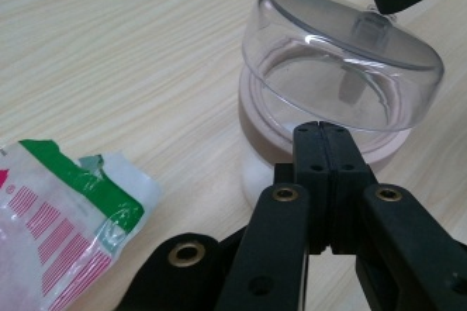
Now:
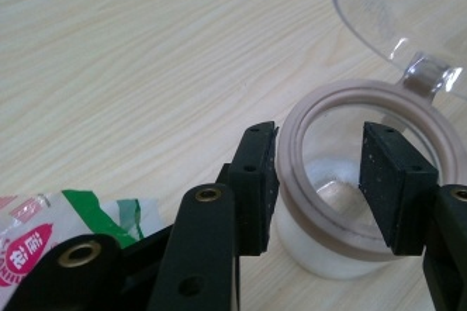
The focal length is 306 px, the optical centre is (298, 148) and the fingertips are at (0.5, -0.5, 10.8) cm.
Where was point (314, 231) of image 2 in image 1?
[275, 154]
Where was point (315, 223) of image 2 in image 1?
[278, 145]
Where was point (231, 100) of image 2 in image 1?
[197, 75]
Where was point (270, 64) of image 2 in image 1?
[236, 43]
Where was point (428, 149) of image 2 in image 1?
[380, 98]
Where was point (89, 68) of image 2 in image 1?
[50, 42]
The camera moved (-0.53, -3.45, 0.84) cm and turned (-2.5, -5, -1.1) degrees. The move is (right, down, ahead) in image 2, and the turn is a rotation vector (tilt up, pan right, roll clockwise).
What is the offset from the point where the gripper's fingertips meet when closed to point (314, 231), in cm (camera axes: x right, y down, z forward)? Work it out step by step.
Same point in image 1: (275, 154)
Lens distortion: small
With the camera's turn undone = (275, 154) rotated by (2.5, 5, 1.1) degrees = (302, 140)
Parallax in y = 140 − 231 = -91 px
Pixels from centre = 140 − 148 = -8 px
Depth = (focal length × move down − pixels from centre × move ahead) ÷ parallax = (306 × (-3.45) − (-8) × 0.84) ÷ (-91) = (-1055.7 − (-6.72)) ÷ (-91) = -1048.98 ÷ (-91) = 11.5 cm
Right of the camera = (x − centre x) × depth ÷ focal length = (314 − 298) × 11.5 ÷ 306 = 0.6 cm
Down from the camera = (y − centre y) × depth ÷ focal length = (231 − 148) × 11.5 ÷ 306 = 3.1 cm
From the fingertips = (right, down, depth) − fingertips = (0.6, 3.1, 11.5) − (0.5, -0.5, 10.8) = (0.1, 3.6, 0.7) cm
Between the fingers? no
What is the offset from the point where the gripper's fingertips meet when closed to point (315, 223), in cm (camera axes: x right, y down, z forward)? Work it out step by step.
Same point in image 1: (278, 145)
Lens distortion: small
With the camera's turn undone = (278, 145) rotated by (2.5, 5, 1.1) degrees = (305, 132)
Parallax in y = 132 − 223 = -91 px
Pixels from centre = 132 − 148 = -16 px
Depth = (focal length × move down − pixels from centre × move ahead) ÷ parallax = (306 × (-3.45) − (-16) × 0.84) ÷ (-91) = (-1055.7 − (-13.44)) ÷ (-91) = -1042.26 ÷ (-91) = 11.5 cm
Right of the camera = (x − centre x) × depth ÷ focal length = (315 − 298) × 11.5 ÷ 306 = 0.6 cm
Down from the camera = (y − centre y) × depth ÷ focal length = (223 − 148) × 11.5 ÷ 306 = 2.8 cm
From the fingertips = (right, down, depth) − fingertips = (0.6, 2.8, 11.5) − (0.5, -0.5, 10.8) = (0.1, 3.3, 0.7) cm
Between the fingers? no
